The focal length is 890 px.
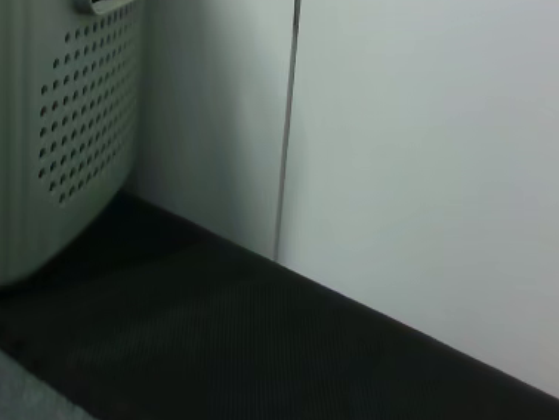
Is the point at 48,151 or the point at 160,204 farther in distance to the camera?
the point at 160,204

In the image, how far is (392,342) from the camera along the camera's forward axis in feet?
1.420

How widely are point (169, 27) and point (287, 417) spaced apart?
284 millimetres

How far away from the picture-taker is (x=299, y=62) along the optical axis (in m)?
0.491

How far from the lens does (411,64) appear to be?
443 millimetres

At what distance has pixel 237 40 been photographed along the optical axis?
51.8cm

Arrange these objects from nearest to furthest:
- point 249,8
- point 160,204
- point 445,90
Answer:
point 445,90, point 249,8, point 160,204

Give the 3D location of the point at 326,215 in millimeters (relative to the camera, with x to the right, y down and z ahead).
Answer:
(26, 3, 503)

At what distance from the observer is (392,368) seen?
41.1 centimetres

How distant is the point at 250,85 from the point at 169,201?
0.113m

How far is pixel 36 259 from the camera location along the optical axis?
1.415 ft

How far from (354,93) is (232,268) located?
115 mm

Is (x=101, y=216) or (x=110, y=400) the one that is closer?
(x=110, y=400)

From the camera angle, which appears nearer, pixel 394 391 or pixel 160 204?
pixel 394 391

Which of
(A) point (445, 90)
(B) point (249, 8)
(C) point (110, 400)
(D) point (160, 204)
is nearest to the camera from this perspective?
(C) point (110, 400)

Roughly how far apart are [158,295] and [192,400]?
0.093 metres

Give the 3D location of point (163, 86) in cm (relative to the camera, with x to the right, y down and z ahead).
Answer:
(-7.5, -7.9, 57.1)

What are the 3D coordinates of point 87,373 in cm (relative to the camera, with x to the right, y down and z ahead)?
(-8.0, 6.8, 37.6)

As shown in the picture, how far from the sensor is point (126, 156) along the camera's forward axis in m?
0.558

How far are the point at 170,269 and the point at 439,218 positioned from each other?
0.144 meters

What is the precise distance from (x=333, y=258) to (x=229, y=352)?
11.9 centimetres

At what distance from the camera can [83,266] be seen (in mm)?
469

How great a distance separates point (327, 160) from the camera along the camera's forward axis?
49.3cm
